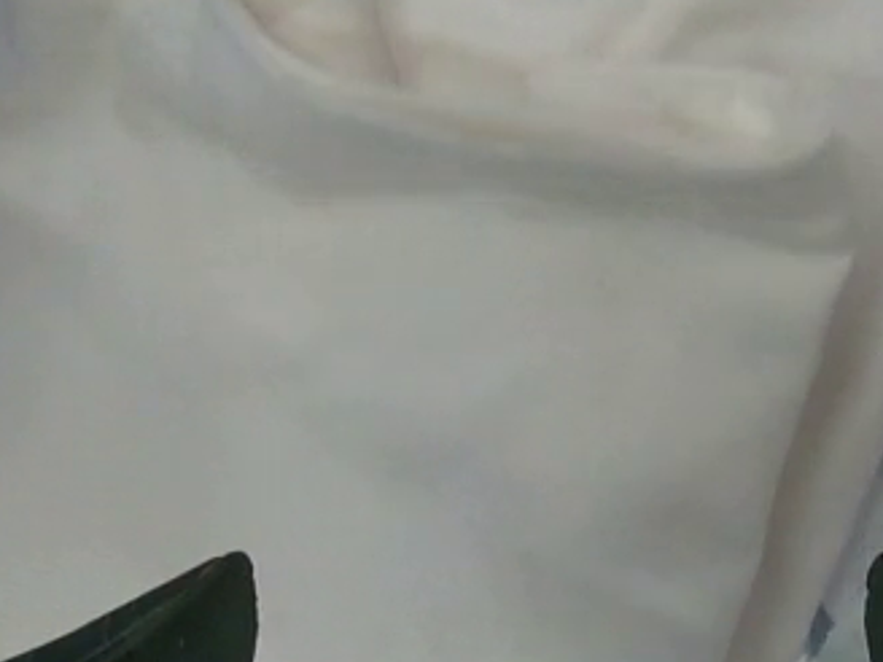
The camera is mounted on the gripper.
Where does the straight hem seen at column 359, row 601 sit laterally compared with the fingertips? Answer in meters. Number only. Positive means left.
0.049
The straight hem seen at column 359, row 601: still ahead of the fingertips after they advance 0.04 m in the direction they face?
yes
